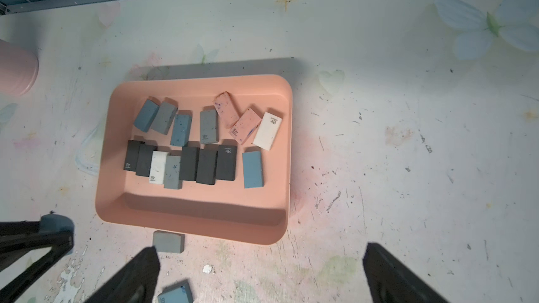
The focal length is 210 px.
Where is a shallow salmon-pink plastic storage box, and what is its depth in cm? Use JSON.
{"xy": [224, 210], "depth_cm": 29.6}
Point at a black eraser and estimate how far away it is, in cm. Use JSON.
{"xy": [226, 153], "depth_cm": 29.5}
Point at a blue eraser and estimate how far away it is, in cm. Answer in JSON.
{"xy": [251, 157], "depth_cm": 28.7}
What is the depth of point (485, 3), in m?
0.262
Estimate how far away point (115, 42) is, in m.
0.397
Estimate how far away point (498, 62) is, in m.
0.249
